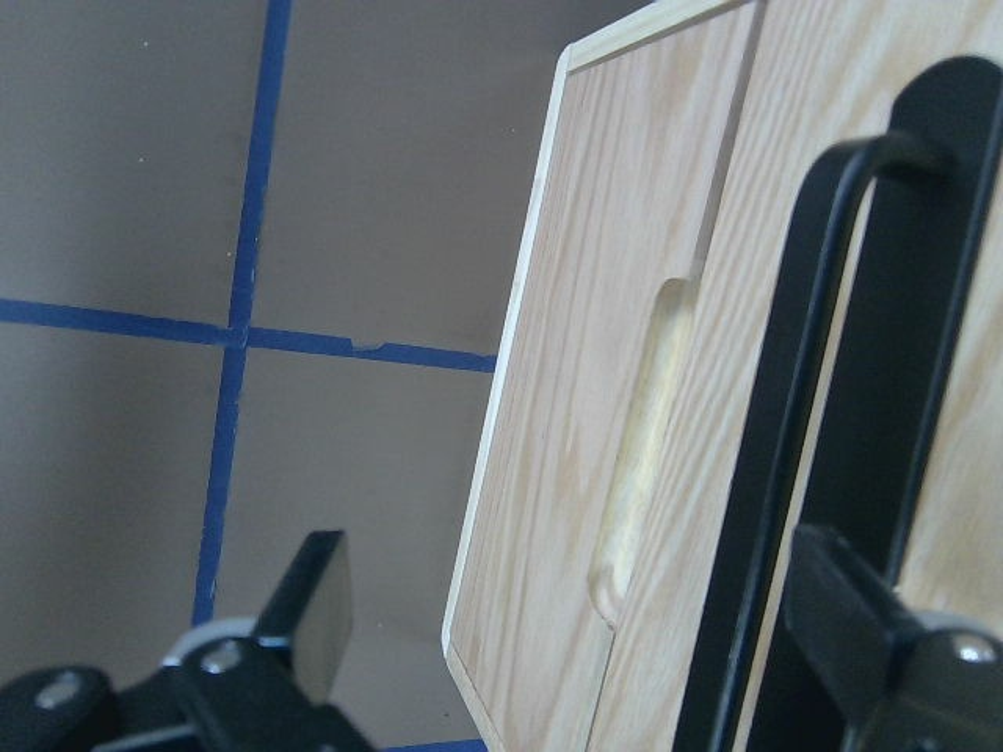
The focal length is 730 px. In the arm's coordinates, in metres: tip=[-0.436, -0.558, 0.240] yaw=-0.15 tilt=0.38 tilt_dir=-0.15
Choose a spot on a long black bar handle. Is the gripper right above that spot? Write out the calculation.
Long black bar handle: at (782, 472)
Going straight down, the gripper lands at: (376, 364)
Gap right in the image: about 0.041 m
Gap up in the image: about 0.018 m, after correcting for the viewing angle (in raw pixels, the point is below the landing spot)
Image right, in the arm's axes = (cos(yaw), sin(yaw)) = (cos(-0.15), sin(-0.15)) = (0.989, -0.149)
Image up, in the arm's axes = (-sin(yaw), cos(yaw)) = (0.149, 0.989)
Move = gap right * image right + gap up * image up = 0.041 * (0.989, -0.149) + 0.018 * (0.149, 0.989) = (0.043, 0.012) m
Target = tip + move = (-0.436, -0.558) + (0.043, 0.012) = (-0.393, -0.546) m
Distance to move = sqrt(0.043^2 + 0.012^2) = 0.045 m
Lined up (within 0.02 m)? 0.045 >= 0.02, so no
